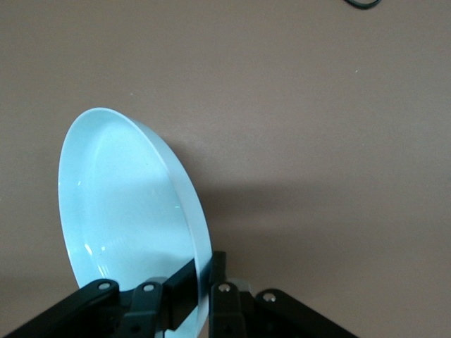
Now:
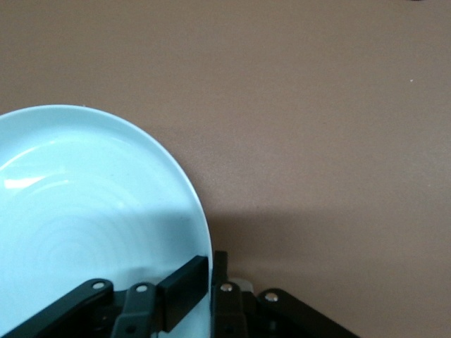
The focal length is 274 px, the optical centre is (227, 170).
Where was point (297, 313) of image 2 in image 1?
on the gripper
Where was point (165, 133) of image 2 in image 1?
[188, 115]
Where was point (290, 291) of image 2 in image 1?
[272, 213]
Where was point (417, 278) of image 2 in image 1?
[353, 204]
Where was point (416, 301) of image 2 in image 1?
[352, 218]
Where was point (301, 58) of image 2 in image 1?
[279, 59]
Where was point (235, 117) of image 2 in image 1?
[234, 102]
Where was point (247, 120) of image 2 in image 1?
[243, 104]
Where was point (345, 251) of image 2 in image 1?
[307, 188]
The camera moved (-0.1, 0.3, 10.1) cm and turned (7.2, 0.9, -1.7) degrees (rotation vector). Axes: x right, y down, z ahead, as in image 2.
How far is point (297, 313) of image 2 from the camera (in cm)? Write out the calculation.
Match in image 1: it moves with the camera, so can't triangulate
Estimated depth ≈ 10.0 cm
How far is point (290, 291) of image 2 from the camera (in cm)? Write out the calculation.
Match in image 1: (272, 213)
Lens distortion: small
Corrected for the turn = (272, 213) rotated by (-7.2, -0.9, 1.7) degrees = (267, 250)
Parallax in y = 250 - 291 = -41 px
Pixels from centre = 250 - 170 = 80 px
Depth = (focal length × move down - pixels from centre × move ahead) / parallax = (274 × 0.3 - 80 × 10.1) / (-41) = (82.2 - 808) / (-41) = -725.8 / (-41) = 17.7 cm
